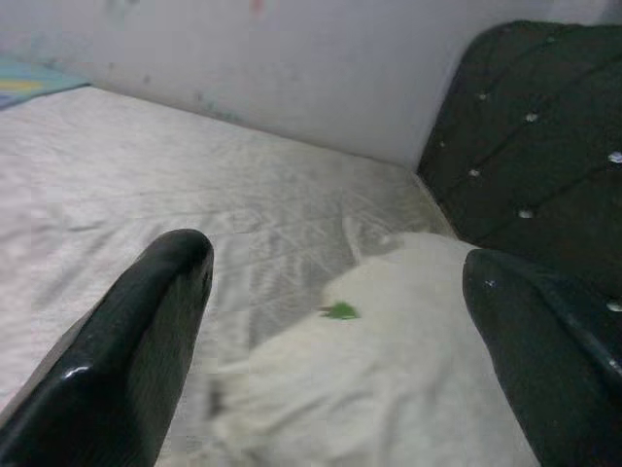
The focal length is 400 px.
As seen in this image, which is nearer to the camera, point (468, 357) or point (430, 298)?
point (468, 357)

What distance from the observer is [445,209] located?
1.183 m

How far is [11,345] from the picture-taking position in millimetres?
467

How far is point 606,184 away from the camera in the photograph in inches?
25.69

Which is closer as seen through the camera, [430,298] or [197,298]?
[197,298]

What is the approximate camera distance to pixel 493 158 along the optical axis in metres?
0.994

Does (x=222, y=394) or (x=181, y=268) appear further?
(x=222, y=394)

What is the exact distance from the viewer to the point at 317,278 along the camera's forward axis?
75.5cm

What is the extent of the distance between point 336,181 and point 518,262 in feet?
3.696

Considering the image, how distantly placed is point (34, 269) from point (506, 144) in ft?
3.242

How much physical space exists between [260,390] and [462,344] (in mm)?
223

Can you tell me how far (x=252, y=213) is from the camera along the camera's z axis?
898 mm

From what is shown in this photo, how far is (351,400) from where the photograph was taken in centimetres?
37.3

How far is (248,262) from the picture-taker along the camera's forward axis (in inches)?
28.97

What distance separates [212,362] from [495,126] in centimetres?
89.5

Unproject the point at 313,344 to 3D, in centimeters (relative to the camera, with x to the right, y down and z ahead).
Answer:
(-0.2, 12.1, 42.8)

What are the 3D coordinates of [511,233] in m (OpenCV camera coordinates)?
(0.428, 0.000, 0.860)

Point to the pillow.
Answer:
(389, 370)
